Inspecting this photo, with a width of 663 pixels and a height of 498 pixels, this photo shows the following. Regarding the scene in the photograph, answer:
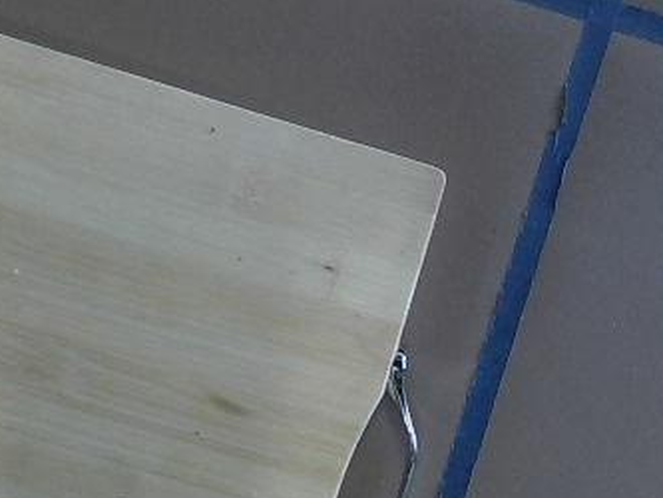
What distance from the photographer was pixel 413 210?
318 mm

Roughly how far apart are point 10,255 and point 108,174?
0.142 feet

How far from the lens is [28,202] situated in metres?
0.324

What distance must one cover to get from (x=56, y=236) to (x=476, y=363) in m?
0.152

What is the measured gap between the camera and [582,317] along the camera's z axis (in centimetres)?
32.5

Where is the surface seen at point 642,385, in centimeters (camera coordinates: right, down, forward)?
(11.2, 4.9, 32.4)

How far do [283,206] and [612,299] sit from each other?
0.399 ft

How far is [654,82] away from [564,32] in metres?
0.037

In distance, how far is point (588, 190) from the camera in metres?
0.324

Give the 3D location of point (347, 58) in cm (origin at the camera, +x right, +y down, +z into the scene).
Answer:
(0.6, -6.7, 32.9)

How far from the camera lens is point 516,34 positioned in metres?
0.325

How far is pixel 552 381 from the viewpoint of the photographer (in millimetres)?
325

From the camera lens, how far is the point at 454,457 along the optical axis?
32.7cm

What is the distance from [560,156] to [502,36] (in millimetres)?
47

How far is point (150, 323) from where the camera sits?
1.053 feet

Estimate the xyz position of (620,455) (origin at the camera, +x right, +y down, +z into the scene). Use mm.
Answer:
(104, 75, 324)

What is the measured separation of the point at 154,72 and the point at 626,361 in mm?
197

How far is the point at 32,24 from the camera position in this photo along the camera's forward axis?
33.5 cm
